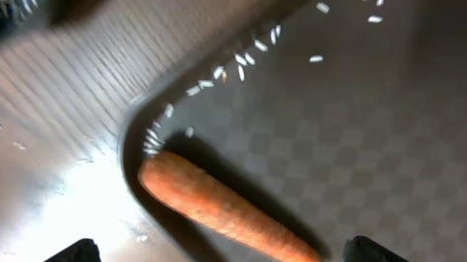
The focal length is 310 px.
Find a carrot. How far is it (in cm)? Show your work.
Location: (180, 184)
Edges: (222, 234), (244, 199)
Size in the image = √((244 - 222)² + (234 - 199)²) = 41 px
Real size ≈ 2.4 cm
Distance = focal length · real size / size in the image = 310 · 2.4 / 41 = 18.1 cm
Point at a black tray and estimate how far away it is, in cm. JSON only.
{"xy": [365, 141], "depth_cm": 17.4}
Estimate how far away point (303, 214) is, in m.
0.195
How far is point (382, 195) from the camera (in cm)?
18.6
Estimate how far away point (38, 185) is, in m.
0.205
